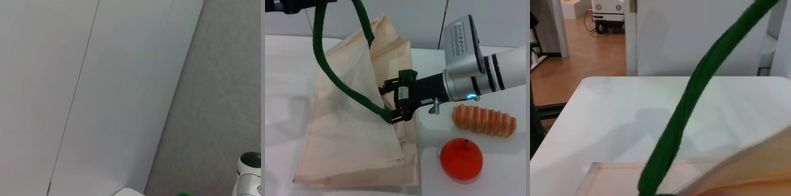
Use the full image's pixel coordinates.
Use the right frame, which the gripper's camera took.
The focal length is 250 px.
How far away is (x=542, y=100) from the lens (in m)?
1.869

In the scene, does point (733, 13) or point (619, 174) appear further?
point (733, 13)

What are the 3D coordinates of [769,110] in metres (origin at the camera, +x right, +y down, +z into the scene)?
(0.220, 0.024, 0.514)

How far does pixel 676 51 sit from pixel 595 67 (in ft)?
6.347

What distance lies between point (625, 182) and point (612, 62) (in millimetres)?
2396

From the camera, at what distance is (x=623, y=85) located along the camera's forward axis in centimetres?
61.3

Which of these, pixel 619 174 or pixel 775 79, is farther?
pixel 775 79

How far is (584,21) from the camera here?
3926mm

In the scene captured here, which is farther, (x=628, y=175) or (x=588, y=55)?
(x=588, y=55)

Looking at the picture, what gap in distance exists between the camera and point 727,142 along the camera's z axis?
41.6 cm

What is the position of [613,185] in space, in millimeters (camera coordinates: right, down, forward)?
(-65, 113, 325)

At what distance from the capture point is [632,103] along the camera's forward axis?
537 mm

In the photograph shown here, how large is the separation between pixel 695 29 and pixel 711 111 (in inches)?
10.28

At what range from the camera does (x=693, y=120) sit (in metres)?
0.474

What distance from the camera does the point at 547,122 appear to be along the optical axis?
157.8cm

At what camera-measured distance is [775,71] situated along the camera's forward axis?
28.45 inches

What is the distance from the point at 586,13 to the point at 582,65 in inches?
70.76
